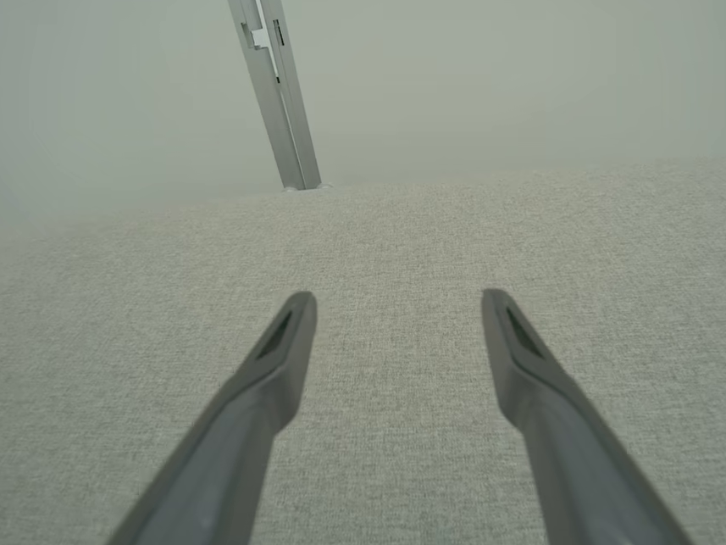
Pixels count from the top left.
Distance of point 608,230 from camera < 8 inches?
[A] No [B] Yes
[A]
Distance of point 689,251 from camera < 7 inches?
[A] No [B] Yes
[A]
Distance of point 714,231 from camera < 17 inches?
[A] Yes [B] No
[A]
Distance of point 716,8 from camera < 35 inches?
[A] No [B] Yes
[B]
